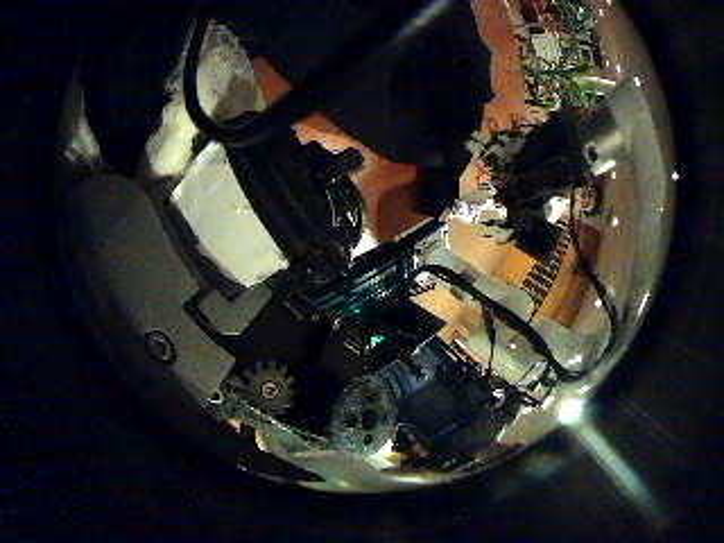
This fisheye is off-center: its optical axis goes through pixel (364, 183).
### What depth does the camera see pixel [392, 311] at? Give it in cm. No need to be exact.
approximately 46 cm

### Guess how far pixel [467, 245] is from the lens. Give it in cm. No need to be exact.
approximately 210 cm

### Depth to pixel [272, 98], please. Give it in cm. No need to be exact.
approximately 16 cm

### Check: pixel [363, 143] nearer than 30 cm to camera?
yep

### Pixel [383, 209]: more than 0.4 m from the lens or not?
nope

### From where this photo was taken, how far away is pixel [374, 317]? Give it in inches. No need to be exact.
approximately 17 in

